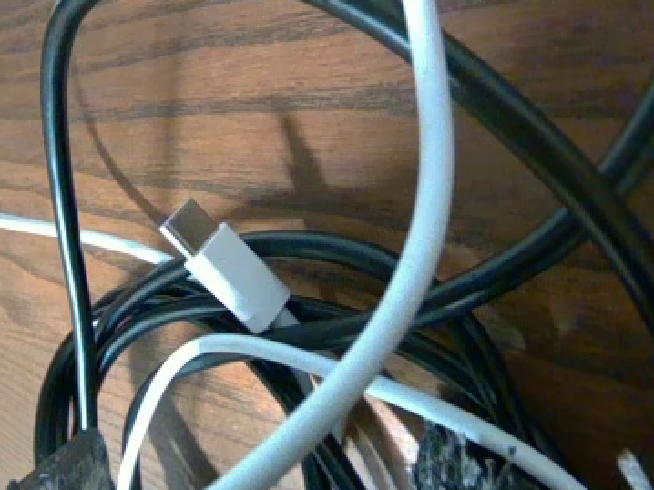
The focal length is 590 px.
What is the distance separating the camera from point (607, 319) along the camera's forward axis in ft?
0.260

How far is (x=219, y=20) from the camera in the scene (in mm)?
112

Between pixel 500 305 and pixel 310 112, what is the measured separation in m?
0.044

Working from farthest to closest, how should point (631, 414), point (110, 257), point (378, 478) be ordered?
point (110, 257) → point (378, 478) → point (631, 414)

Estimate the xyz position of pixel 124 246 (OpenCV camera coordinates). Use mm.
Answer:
(-50, 0, 141)

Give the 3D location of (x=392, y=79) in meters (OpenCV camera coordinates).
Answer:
(0.010, -0.025, 0.092)

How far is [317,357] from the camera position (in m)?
0.091

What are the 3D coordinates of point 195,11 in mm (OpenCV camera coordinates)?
(-26, -46, 115)

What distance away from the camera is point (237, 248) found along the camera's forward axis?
0.093m

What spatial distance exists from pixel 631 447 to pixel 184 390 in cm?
9.4

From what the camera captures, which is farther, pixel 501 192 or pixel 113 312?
pixel 113 312

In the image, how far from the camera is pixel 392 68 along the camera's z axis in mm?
92

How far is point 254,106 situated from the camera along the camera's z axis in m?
0.110

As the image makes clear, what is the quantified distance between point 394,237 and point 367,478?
4.5 centimetres

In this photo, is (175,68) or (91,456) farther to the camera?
(175,68)

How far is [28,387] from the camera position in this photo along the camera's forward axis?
0.199m

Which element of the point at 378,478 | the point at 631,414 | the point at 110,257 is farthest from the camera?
the point at 110,257

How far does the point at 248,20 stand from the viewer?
0.352ft

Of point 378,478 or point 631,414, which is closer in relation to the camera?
point 631,414

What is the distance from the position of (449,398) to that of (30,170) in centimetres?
14.0

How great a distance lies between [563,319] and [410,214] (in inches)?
1.04

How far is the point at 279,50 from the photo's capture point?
10.4 centimetres

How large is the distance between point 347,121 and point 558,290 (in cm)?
4.1
